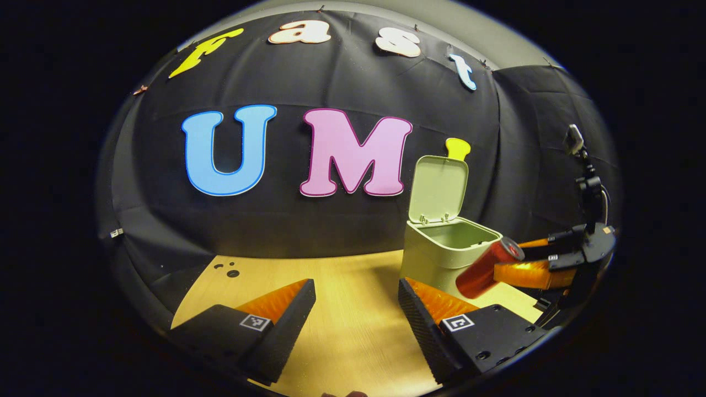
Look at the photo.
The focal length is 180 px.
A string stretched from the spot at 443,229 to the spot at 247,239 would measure 26 inches.
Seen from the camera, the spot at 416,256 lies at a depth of 15 inches.
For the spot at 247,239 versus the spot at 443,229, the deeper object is the spot at 247,239.
